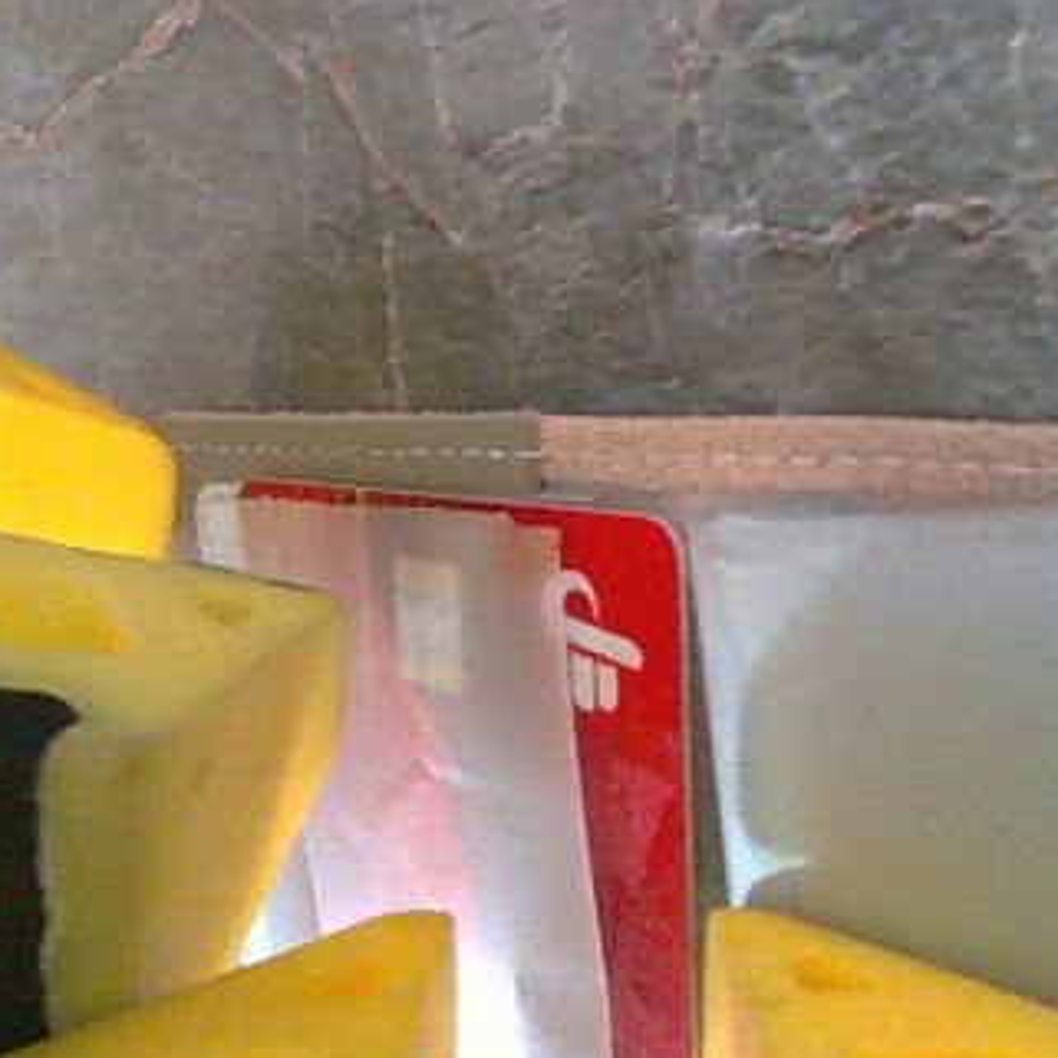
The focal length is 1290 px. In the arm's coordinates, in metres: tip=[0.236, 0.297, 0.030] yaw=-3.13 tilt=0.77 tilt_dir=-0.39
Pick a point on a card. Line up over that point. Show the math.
Card: pixel (634, 664)
Where the gripper would land: (648, 930)
Error right in the picture: about -0.002 m
Error up in the picture: about 0.021 m
Picture right, in the arm's axes = (cos(yaw), sin(yaw)) = (cos(-3.13), sin(-3.13)) = (-1.000, -0.012)
Picture up, in the arm's axes = (-sin(yaw), cos(yaw)) = (0.012, -1.000)
Move = error right * picture right + error up * picture up = -0.002 * (-1.000, -0.012) + 0.021 * (0.012, -1.000) = (0.002, -0.021) m
New position = tip + move = (0.236, 0.297) + (0.002, -0.021) = (0.238, 0.276) m
Distance to move = sqrt(0.002^2 + (-0.021)^2) = 0.021 m
Already lined up (within 0.02 m)? 0.021 >= 0.02, so no
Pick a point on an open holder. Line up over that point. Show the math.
Open holder: pixel (901, 453)
Where the gripper would land: (648, 930)
Error right in the picture: about 0.016 m
Error up in the picture: about 0.038 m
Picture right, in the arm's axes = (cos(yaw), sin(yaw)) = (cos(-3.13), sin(-3.13)) = (-1.000, -0.012)
Picture up, in the arm's axes = (-sin(yaw), cos(yaw)) = (0.012, -1.000)
Move = error right * picture right + error up * picture up = 0.016 * (-1.000, -0.012) + 0.038 * (0.012, -1.000) = (-0.016, -0.038) m
New position = tip + move = (0.236, 0.297) + (-0.016, -0.038) = (0.220, 0.259) m
Distance to move = sqrt((-0.016)^2 + (-0.038)^2) = 0.041 m
Already lined up (within 0.02 m)? 0.041 >= 0.02, so no
